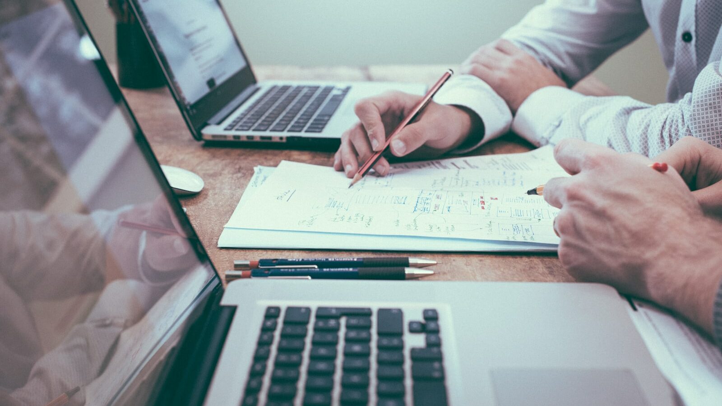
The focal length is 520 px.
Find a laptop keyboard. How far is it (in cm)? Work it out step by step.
Pixel: (344, 358)
Endpoints: (253, 358), (441, 358)
Apparent size = 441 - 253 = 188 px
True size ≈ 9.7 cm
Distance from the camera = focal length * true size / apparent size = 520 * 9.7 / 188 = 26.8 cm
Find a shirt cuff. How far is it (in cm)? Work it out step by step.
Pixel: (477, 105)
Endpoints: (449, 79), (506, 131)
Apparent size = sqrt((506 - 449)^2 + (131 - 79)^2) = 77 px
True size ≈ 8.3 cm
Distance from the camera = focal length * true size / apparent size = 520 * 8.3 / 77 = 56.1 cm
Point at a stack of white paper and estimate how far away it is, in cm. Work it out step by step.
Pixel: (400, 207)
Endpoints: (233, 216), (553, 207)
Apparent size = sqrt((553 - 233)^2 + (216 - 207)^2) = 320 px
True size ≈ 25.2 cm
Distance from the camera = focal length * true size / apparent size = 520 * 25.2 / 320 = 41.0 cm
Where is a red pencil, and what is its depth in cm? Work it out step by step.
Pixel: (400, 126)
Endpoints: (349, 186), (451, 71)
Apparent size = sqrt((451 - 349)^2 + (186 - 71)^2) = 154 px
True size ≈ 14.2 cm
Distance from the camera = focal length * true size / apparent size = 520 * 14.2 / 154 = 47.9 cm
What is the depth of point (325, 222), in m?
0.395
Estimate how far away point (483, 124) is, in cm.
53.7
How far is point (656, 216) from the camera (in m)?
0.325
